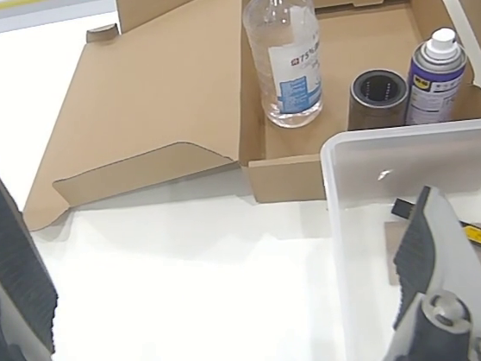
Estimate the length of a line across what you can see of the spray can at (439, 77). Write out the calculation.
Real size ≈ 4.2 cm
Edge pixels: (409, 72), (460, 81)
Size in the image = √((460 − 409)² + (81 − 72)²) = 52 px
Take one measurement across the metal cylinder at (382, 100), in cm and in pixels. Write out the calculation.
Real size ≈ 4.7 cm
Edge pixels: (350, 98), (405, 103)
Size in the image = √((405 − 350)² + (103 − 98)²) = 55 px
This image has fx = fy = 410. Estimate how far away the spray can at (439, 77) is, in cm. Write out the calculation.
Distance = focal length × real size ÷ size in the image = 410 × 4.2 ÷ 52 = 33.1 cm
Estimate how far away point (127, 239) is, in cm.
42.5
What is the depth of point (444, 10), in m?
0.43
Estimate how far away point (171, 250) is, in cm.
40.6
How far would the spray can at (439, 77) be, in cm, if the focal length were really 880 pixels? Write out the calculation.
Distance = focal length × real size ÷ size in the image = 880 × 4.2 ÷ 52 = 71.1 cm
